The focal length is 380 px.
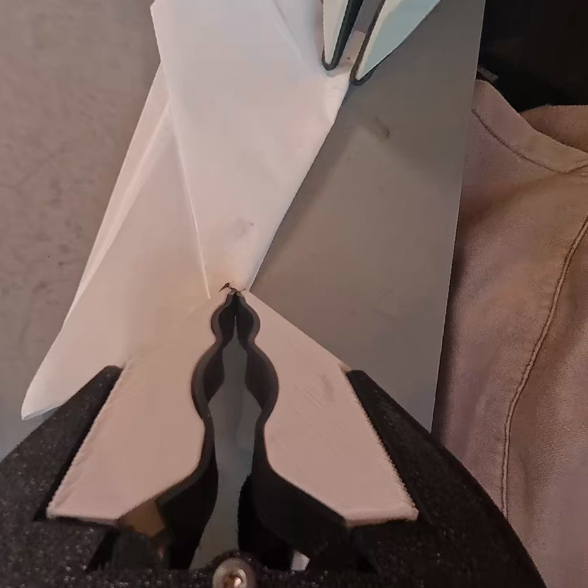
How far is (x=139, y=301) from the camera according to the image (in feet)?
0.445

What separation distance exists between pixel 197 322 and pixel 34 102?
0.095 metres

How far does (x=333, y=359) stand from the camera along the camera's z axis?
102 mm

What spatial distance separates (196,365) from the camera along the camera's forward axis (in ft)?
0.307

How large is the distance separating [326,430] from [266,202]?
0.353 ft

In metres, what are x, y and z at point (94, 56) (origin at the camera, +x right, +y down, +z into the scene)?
(-0.071, -0.083, 0.138)

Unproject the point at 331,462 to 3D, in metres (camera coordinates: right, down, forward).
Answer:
(0.007, 0.033, 0.072)

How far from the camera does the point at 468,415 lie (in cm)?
22.7

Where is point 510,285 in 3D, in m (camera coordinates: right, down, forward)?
(0.118, -0.002, 0.236)

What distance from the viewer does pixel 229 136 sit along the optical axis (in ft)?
0.512

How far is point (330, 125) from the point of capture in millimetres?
176

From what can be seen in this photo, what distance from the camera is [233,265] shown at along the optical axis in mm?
154

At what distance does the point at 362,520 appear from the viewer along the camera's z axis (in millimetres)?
62

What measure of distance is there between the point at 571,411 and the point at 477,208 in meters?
0.125

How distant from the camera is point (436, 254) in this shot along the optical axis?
20.3 centimetres

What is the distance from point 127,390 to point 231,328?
4.5 cm
